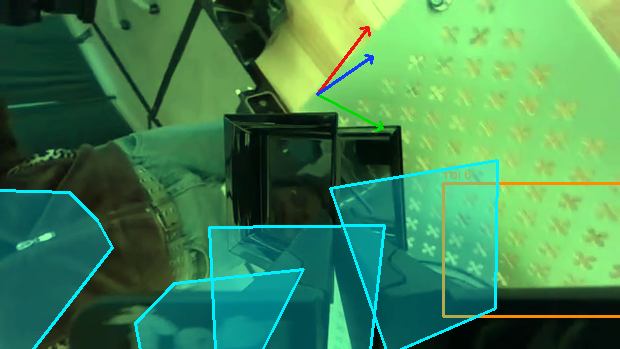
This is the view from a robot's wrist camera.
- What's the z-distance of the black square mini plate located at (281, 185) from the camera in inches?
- About 5.7 inches.
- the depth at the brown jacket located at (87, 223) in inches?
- About 17.9 inches.
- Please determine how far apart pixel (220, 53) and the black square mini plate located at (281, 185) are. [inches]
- About 63.8 inches.
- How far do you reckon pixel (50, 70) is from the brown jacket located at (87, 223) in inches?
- About 98.7 inches.
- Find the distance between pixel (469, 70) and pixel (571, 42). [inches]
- About 1.3 inches.
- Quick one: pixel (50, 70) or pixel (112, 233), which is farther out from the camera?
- Pixel (50, 70).
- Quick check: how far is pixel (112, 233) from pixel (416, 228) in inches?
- About 18.0 inches.
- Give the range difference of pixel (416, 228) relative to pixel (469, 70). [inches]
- About 1.5 inches.
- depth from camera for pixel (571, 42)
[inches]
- About 4.1 inches.
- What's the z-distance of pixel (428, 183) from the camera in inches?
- About 6.0 inches.
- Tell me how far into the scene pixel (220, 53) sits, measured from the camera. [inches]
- About 62.4 inches.
